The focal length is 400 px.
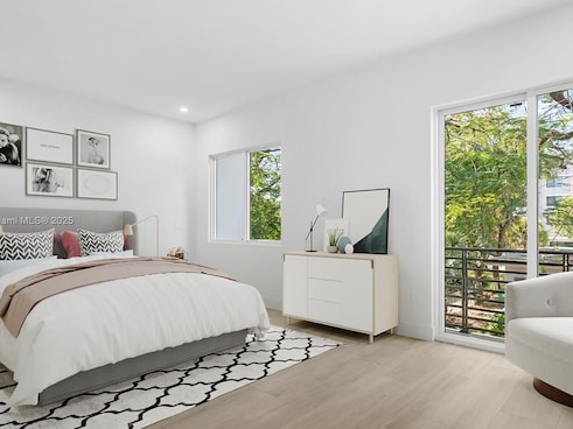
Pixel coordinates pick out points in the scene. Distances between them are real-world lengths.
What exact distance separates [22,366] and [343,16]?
9.80ft

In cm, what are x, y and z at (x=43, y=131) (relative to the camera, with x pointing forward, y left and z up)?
(448, 265, 91)

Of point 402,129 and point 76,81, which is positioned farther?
point 76,81

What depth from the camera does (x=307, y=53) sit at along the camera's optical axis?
3.61 m

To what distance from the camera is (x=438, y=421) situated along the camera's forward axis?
6.45 ft

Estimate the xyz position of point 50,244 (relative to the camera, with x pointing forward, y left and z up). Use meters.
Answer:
(4.08, 2.35, -0.30)

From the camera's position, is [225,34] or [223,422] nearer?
[223,422]

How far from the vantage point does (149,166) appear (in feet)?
17.8

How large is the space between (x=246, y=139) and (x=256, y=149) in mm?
181

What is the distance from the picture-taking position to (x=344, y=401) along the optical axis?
7.27 feet

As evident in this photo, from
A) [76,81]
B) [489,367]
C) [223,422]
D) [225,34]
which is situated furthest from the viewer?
[76,81]

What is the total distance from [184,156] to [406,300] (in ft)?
12.3

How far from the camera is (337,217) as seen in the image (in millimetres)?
4116

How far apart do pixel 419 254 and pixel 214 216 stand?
3.19 metres

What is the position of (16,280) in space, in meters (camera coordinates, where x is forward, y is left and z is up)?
(3.02, 1.99, -0.49)

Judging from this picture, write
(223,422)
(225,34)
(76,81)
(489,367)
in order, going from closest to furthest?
(223,422), (489,367), (225,34), (76,81)

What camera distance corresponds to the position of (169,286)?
277cm

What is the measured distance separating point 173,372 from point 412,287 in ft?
6.88

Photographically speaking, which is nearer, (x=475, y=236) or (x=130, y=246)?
(x=475, y=236)

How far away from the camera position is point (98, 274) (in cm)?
273

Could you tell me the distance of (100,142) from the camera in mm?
4933

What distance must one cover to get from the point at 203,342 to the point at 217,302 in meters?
0.29

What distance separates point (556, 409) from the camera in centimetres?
207
